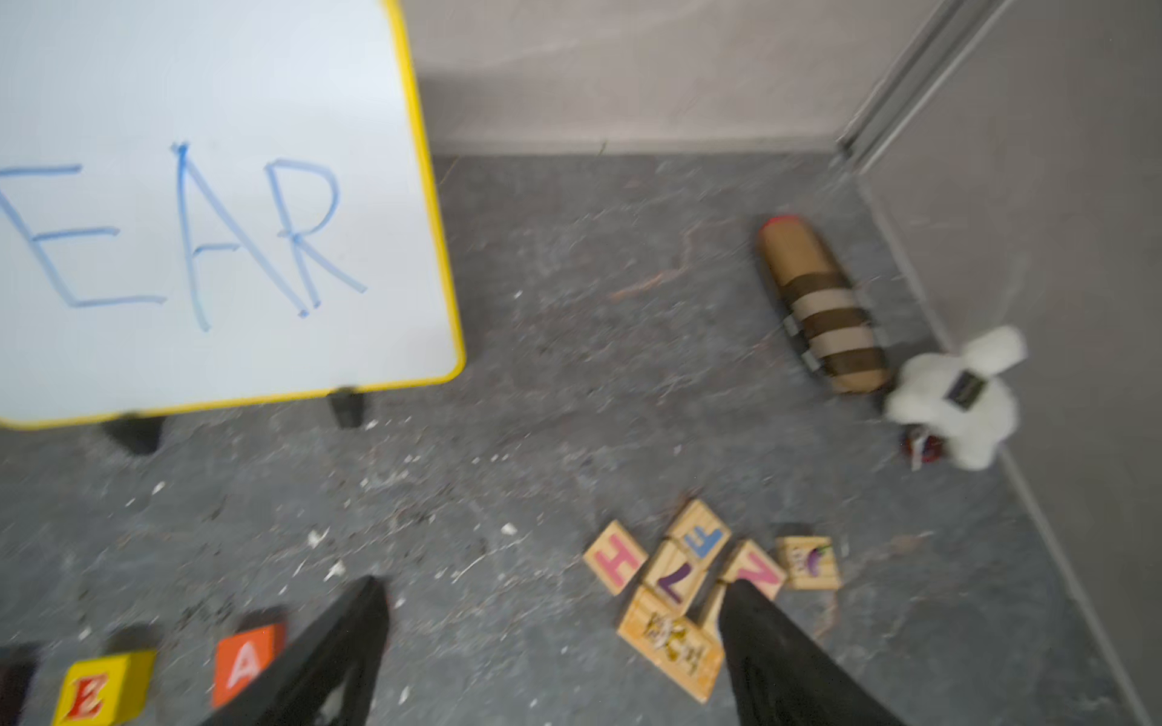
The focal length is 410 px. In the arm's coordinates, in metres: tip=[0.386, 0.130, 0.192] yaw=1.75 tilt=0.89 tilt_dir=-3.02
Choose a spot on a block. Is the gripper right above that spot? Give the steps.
Block: at (663, 636)
Where the gripper would land: (543, 574)
Gap right in the image ≈ 0.073 m
Gap up in the image ≈ -0.031 m
Image right, in the arm's axes = (cos(yaw), sin(yaw)) = (cos(1.75), sin(1.75)) = (-0.178, 0.984)
Image up, in the arm's axes = (-sin(yaw), cos(yaw)) = (-0.984, -0.178)
Move = gap right × image right + gap up × image up = 0.073 × (-0.178, 0.984) + (-0.031) × (-0.984, -0.178) = (0.018, 0.077) m
New position = tip + move = (0.386, 0.130) + (0.018, 0.077) = (0.404, 0.207) m
Length of the move = √(0.018² + 0.077²) = 0.079 m
Lined up (within 0.02 m)? 0.079 ≥ 0.02, so no
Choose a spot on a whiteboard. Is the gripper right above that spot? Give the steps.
Whiteboard: at (224, 255)
Where the gripper would land: (543, 574)
Gap right in the image ≈ -0.176 m
Gap up in the image ≈ 0.145 m
Image right, in the arm's axes = (cos(yaw), sin(yaw)) = (cos(1.75), sin(1.75)) = (-0.178, 0.984)
Image up, in the arm's axes = (-sin(yaw), cos(yaw)) = (-0.984, -0.178)
Move = gap right × image right + gap up × image up = -0.176 × (-0.178, 0.984) + 0.145 × (-0.984, -0.178) = (-0.111, -0.199) m
New position = tip + move = (0.386, 0.130) + (-0.111, -0.199) = (0.275, -0.069) m
Length of the move = √((-0.111)² + (-0.199)²) = 0.228 m
Lined up (within 0.02 m)? 0.228 ≥ 0.02, so no
